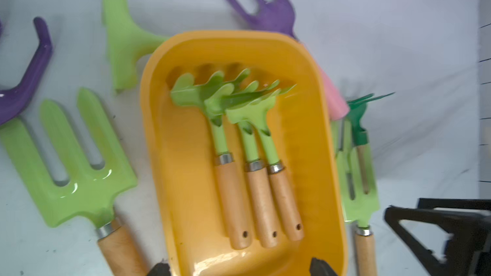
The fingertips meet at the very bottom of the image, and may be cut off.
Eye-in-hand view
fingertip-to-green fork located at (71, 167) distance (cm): 16.0
